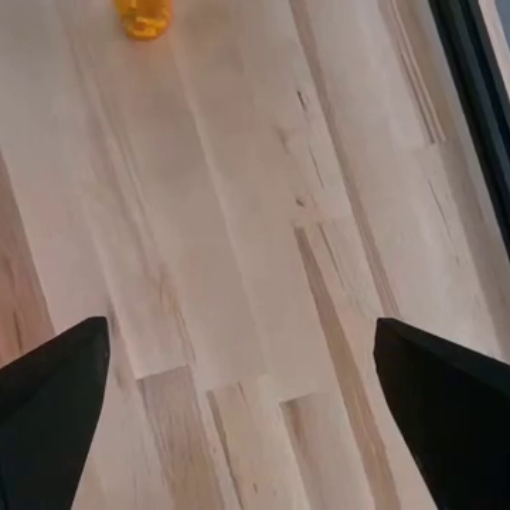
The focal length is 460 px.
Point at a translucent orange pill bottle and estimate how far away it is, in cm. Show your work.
Location: (150, 21)
Edges: (122, 19), (170, 19)
Span in pixels = 170 - 122 = 48 px
Real span ≈ 3.3 cm
Distance from the camera = focal length · real span / span in pixels = 460 · 3.3 / 48 = 31.6 cm
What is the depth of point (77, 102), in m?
0.32
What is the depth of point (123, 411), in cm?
31.7
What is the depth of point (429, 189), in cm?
32.0
